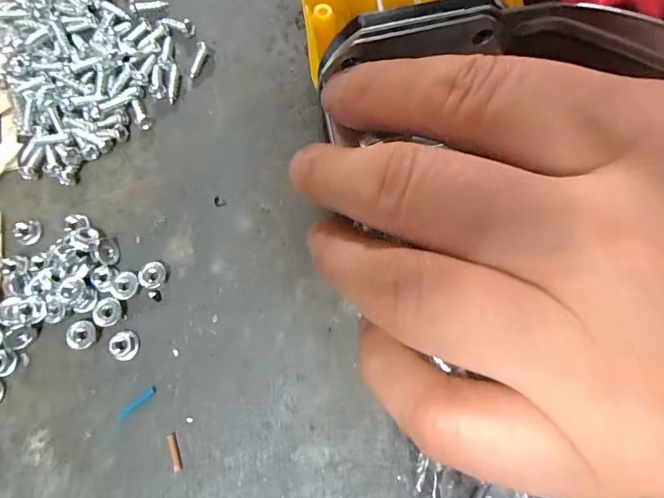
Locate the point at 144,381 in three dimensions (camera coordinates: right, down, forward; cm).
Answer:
(-5.8, 4.1, 14.0)

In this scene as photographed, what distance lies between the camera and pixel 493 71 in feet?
0.284

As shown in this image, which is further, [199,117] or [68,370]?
[199,117]

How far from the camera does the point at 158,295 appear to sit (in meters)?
0.148

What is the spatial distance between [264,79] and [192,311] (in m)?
0.090

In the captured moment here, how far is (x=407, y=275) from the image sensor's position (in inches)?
3.12

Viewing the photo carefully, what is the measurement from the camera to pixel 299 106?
16.6 centimetres

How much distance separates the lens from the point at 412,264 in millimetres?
81

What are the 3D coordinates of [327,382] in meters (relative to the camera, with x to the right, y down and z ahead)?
(-0.001, 0.042, 0.140)

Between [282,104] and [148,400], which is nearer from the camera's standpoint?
[148,400]

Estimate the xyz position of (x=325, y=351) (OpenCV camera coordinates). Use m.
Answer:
(-0.002, 0.032, 0.143)

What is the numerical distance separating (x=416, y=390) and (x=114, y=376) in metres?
0.101

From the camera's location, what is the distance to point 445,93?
91 millimetres

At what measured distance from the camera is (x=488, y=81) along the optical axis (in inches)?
3.40

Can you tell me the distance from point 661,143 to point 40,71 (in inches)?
7.36

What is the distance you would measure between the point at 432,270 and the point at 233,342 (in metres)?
0.085

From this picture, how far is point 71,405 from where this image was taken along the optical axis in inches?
5.49

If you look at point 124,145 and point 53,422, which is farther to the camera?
point 124,145

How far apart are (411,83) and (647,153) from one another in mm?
46

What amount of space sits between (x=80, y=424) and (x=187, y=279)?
0.054 meters

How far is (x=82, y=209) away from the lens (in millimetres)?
156
